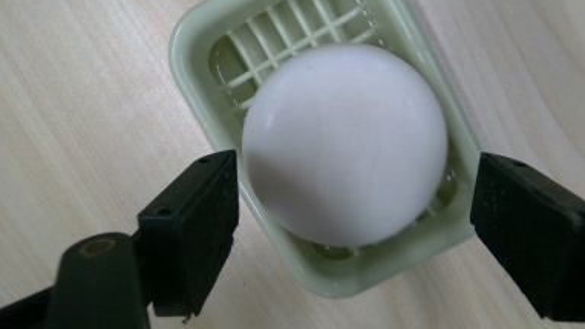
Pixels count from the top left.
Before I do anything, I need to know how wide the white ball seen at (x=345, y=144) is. That'd be about 6.1 cm.
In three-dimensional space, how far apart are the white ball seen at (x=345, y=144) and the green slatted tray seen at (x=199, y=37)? I get 6.4 cm.
